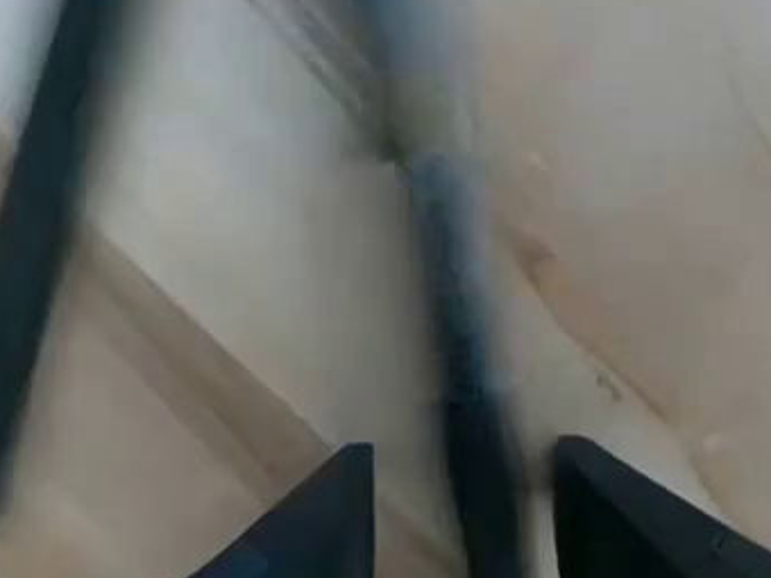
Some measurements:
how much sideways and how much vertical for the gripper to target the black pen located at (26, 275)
left 58 millimeters, up 30 millimeters

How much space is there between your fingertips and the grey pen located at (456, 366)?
around 19 millimeters

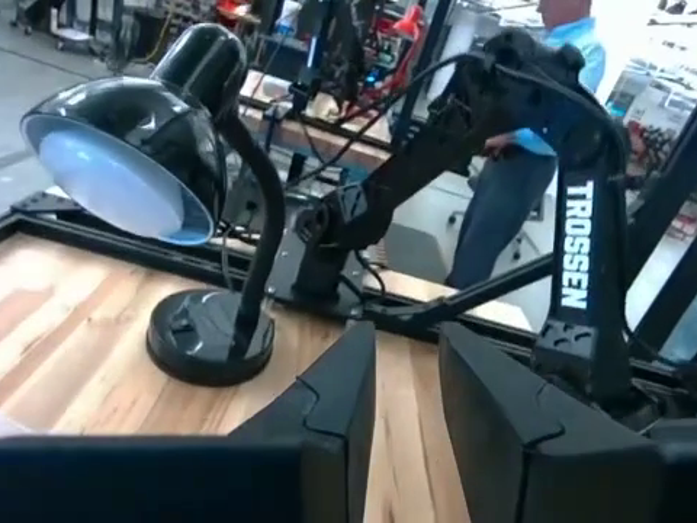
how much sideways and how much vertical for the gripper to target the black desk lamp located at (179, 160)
left 129 millimeters, up 18 millimeters

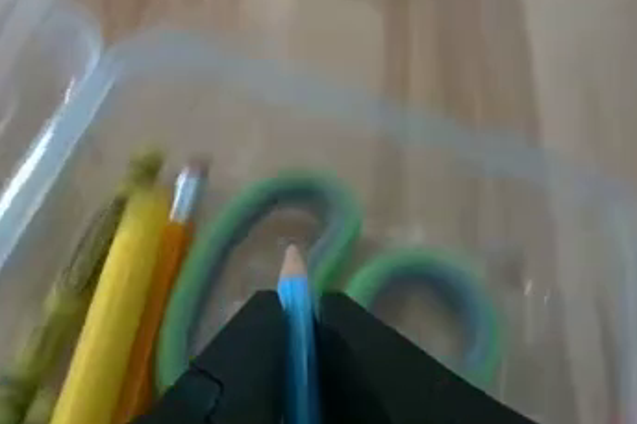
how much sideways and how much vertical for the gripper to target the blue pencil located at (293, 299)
left 3 millimeters, up 8 millimeters

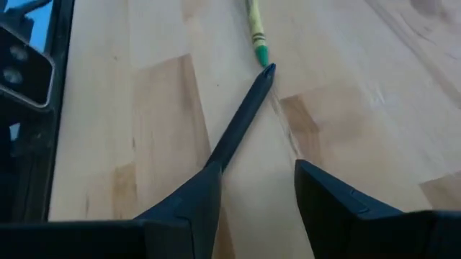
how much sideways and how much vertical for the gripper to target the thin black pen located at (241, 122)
left 6 millimeters, up 15 millimeters

